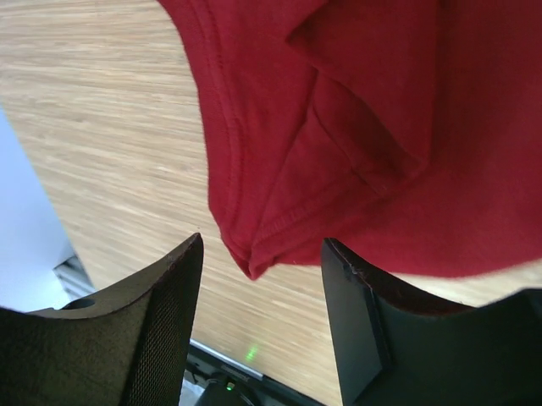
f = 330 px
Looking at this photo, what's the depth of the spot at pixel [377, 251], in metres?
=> 0.165 metres
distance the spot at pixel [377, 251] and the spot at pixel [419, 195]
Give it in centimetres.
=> 3.9 centimetres
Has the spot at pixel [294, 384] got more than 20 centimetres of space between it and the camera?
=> Yes
